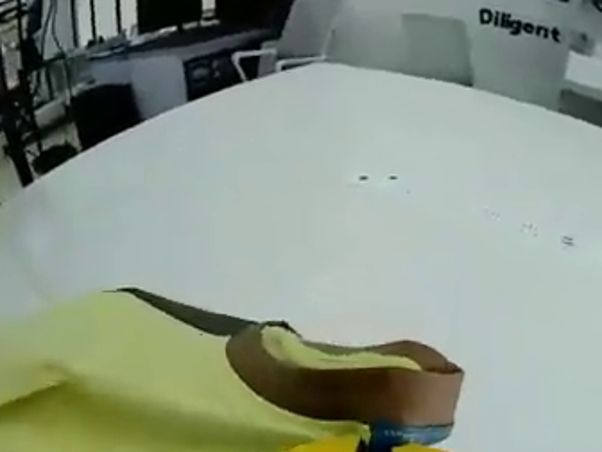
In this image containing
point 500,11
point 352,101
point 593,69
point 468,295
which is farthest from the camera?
point 500,11

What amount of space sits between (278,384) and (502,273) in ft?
0.746

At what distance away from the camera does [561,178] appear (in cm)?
42.1

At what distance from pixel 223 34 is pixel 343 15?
2.726ft

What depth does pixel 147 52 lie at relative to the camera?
2004 millimetres

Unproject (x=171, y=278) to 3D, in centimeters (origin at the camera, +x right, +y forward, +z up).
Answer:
(-10.8, 29.7, -4.1)

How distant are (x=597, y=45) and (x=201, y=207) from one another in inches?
83.14

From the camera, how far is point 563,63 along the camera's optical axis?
1.370 m

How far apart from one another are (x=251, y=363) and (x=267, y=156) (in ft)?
1.188

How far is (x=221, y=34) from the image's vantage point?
2.137 m

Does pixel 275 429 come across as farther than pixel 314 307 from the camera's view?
No

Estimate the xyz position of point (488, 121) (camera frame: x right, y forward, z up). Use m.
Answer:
(0.327, 0.601, 0.197)

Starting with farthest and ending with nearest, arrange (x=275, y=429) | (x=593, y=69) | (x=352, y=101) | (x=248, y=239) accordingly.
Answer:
(x=593, y=69)
(x=352, y=101)
(x=248, y=239)
(x=275, y=429)

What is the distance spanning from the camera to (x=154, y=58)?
1.983 metres

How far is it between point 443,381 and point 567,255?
0.271m

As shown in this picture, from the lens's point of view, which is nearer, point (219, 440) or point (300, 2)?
point (219, 440)

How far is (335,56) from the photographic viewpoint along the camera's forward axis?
251.7cm

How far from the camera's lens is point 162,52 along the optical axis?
193.5cm

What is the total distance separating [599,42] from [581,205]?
1.847m

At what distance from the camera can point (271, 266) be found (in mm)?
302

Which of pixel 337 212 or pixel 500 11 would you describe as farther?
pixel 500 11

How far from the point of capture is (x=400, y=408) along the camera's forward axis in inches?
4.10

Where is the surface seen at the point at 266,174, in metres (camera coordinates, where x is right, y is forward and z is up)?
(-0.041, 0.436, 0.059)
